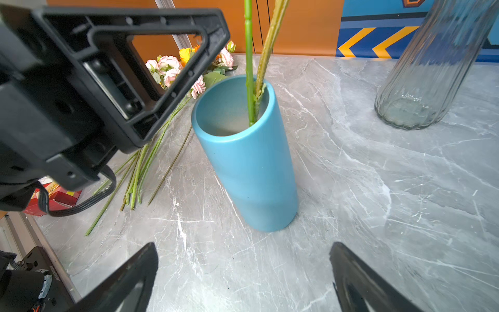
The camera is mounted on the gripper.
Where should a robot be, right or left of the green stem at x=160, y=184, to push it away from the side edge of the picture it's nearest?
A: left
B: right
A
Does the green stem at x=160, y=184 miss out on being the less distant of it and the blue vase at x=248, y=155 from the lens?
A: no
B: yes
B
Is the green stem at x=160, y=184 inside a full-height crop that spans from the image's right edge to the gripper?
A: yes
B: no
B
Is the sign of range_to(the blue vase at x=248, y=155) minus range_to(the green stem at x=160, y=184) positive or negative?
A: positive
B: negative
B
